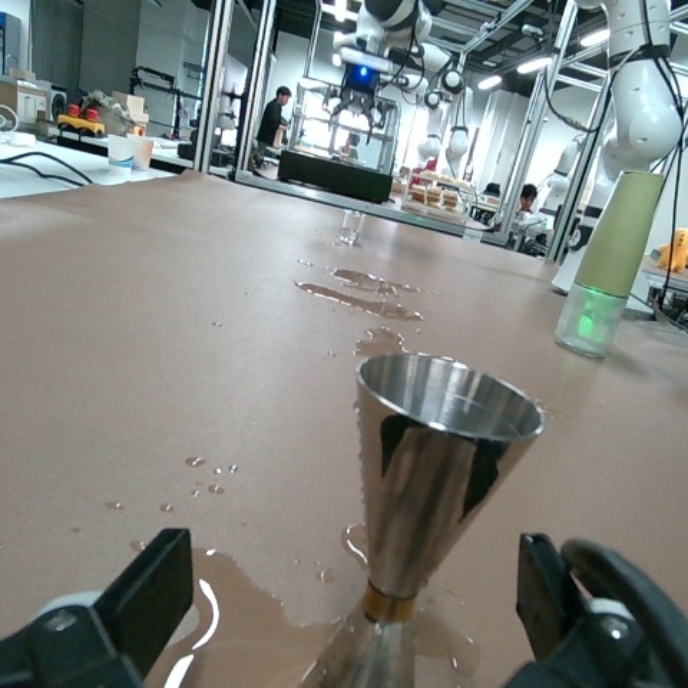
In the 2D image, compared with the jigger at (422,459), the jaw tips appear lower.
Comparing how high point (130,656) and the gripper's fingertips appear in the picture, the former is lower.
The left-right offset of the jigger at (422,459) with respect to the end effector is 17 mm right.
